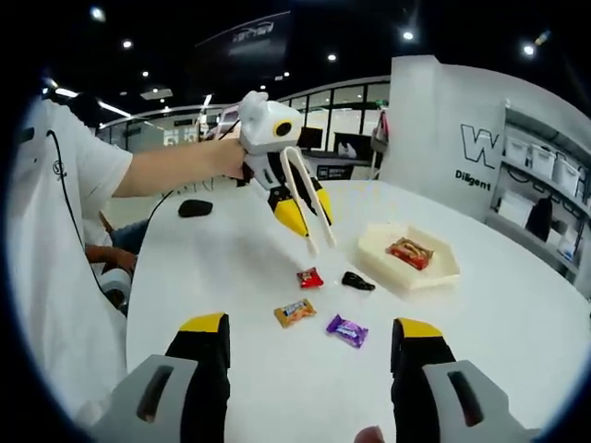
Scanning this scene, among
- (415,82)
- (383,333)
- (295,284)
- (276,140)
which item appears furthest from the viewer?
(415,82)

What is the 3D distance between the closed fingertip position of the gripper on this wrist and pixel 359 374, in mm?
95

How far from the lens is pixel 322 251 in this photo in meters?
0.35

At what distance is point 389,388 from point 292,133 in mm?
313

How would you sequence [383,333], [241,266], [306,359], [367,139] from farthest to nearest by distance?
[367,139] → [241,266] → [383,333] → [306,359]

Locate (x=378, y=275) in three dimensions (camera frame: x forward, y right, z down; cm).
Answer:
(29.6, 11.4, 7.2)

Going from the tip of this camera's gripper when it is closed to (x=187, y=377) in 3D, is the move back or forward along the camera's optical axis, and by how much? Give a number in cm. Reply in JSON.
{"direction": "back", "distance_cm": 8.6}

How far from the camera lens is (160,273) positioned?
240mm

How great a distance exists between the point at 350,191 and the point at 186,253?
66.1cm

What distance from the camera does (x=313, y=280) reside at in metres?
0.26

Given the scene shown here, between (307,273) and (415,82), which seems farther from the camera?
(415,82)

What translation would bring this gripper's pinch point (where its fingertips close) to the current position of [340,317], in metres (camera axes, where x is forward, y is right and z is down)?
(0.080, 0.026, 0.045)

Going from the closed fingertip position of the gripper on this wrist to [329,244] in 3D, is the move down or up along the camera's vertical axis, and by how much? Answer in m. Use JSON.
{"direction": "up", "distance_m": 0.039}

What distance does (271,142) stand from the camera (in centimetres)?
23.0

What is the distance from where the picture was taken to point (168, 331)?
15.9 centimetres

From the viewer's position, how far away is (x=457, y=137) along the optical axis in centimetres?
169.2

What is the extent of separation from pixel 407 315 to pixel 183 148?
0.43 m

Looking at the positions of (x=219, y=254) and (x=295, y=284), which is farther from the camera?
(x=219, y=254)

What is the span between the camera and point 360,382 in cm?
13.9

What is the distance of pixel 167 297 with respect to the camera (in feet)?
0.67

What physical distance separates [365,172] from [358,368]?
8.885 ft

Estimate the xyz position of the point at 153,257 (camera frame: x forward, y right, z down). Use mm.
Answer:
(269, -276, 48)

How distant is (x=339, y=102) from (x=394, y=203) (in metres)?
4.06

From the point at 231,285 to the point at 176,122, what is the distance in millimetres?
5645

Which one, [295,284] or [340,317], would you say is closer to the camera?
[340,317]

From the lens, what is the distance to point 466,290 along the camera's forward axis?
258 mm

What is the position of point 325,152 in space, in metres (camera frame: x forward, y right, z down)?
(2.763, 0.270, -1.178)
